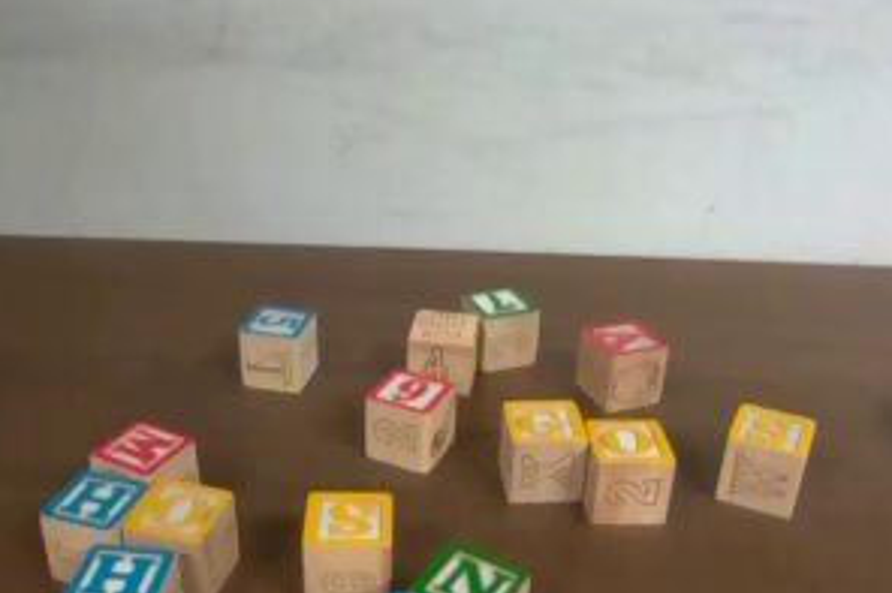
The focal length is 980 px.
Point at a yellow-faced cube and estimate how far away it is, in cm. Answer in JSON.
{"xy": [769, 443], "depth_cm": 38.5}
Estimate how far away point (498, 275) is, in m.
0.59
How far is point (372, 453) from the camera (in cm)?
42.5
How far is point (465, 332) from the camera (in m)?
0.47
